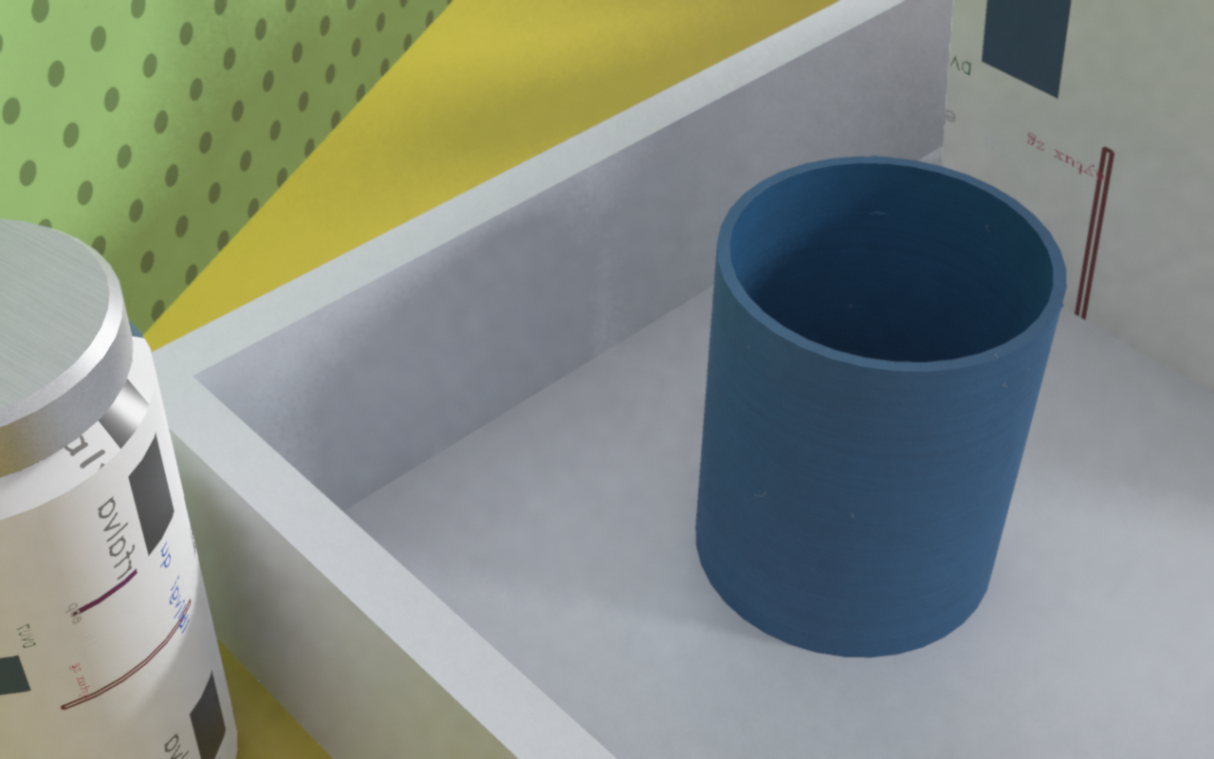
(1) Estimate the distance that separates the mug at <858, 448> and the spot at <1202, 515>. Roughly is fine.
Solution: roughly 14 centimetres
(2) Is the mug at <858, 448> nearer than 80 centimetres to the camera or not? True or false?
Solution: true
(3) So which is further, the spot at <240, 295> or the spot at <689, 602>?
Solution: the spot at <240, 295>
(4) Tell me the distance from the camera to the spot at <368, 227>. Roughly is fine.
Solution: roughly 55 centimetres
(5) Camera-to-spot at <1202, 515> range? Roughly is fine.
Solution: roughly 46 centimetres
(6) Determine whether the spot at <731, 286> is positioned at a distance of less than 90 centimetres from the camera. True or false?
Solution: true
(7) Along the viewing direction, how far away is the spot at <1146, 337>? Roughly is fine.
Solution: roughly 50 centimetres
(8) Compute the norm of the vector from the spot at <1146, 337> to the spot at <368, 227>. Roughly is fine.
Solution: roughly 25 centimetres
